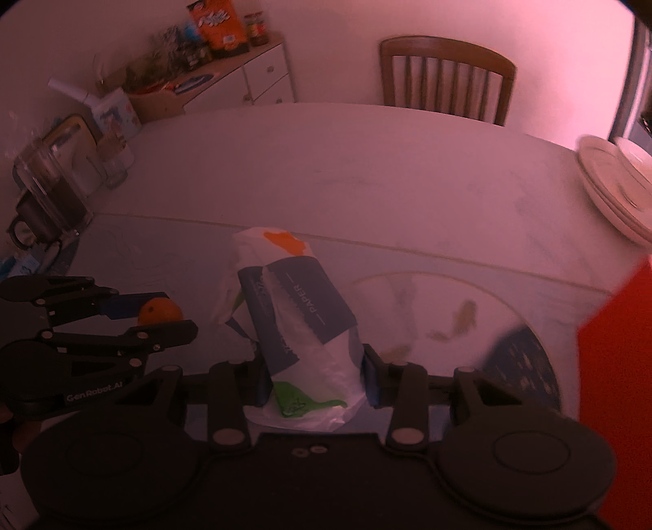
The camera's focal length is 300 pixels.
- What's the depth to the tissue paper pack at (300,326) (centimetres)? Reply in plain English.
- From the lens, the tissue paper pack at (300,326) is about 11 cm away.
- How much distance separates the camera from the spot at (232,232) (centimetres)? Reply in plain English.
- Along the camera's viewing axis, the spot at (232,232) is 31 cm out.
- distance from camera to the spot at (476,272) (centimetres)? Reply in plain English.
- The camera is separated from the spot at (476,272) by 24 cm.
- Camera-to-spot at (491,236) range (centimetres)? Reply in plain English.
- The estimated depth of the spot at (491,236) from the camera is 26 cm.
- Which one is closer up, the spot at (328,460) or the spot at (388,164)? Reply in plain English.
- Measured from the camera, the closer of the spot at (328,460) and the spot at (388,164) is the spot at (328,460).
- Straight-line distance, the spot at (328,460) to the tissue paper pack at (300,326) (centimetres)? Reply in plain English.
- The spot at (328,460) and the tissue paper pack at (300,326) are 6 cm apart.
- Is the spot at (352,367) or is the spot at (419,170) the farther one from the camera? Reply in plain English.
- In this photo, of the spot at (352,367) and the spot at (419,170), the more distant one is the spot at (419,170).
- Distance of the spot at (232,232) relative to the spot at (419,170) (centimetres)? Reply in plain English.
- Measured point to point, the spot at (419,170) and the spot at (232,232) are 23 cm apart.
